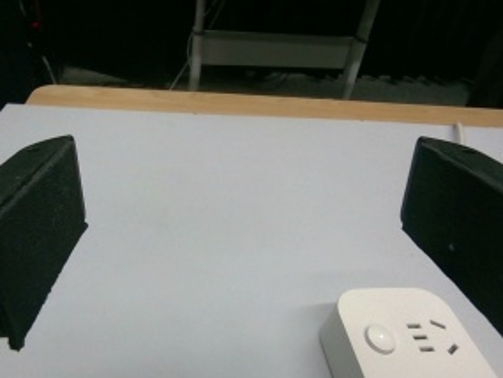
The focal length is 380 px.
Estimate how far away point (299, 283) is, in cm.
25.7
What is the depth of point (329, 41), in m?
1.842
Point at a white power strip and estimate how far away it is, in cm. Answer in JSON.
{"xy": [396, 340], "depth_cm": 19.6}
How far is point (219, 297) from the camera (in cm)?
24.0
